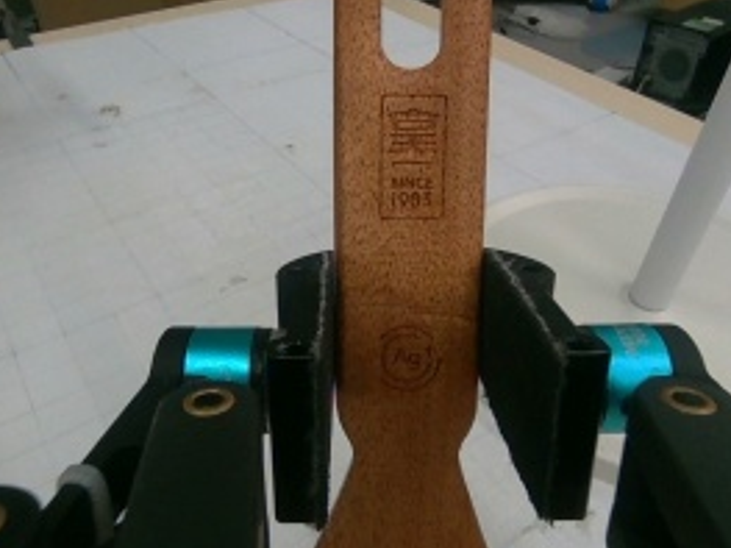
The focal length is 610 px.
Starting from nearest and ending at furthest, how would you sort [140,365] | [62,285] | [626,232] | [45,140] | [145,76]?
[140,365] < [62,285] < [626,232] < [45,140] < [145,76]

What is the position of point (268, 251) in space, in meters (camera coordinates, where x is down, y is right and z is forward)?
(-0.012, -0.055, 0.341)

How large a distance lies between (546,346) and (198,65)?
537mm

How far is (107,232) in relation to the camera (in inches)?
13.80

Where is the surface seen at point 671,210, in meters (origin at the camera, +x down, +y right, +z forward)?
(-0.028, 0.134, 0.269)

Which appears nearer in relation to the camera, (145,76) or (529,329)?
(529,329)

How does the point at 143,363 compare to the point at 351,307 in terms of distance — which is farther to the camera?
the point at 143,363

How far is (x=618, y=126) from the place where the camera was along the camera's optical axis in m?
0.47

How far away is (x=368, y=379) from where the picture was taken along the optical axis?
9.5 centimetres

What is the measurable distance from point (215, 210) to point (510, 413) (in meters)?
0.31

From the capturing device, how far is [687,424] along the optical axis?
62 mm

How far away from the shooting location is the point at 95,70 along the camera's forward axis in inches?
20.93

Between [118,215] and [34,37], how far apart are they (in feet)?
1.33

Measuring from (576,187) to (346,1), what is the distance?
308 mm

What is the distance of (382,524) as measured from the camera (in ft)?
0.29

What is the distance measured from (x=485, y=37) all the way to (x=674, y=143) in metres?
0.42

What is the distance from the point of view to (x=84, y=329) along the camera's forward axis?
11.46 inches

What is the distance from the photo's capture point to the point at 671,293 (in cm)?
29.1

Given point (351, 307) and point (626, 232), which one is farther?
point (626, 232)

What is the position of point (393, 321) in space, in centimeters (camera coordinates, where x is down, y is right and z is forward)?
(0.7, 0.4, 9.4)

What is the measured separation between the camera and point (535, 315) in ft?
0.26

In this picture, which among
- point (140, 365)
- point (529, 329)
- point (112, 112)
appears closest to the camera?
point (529, 329)
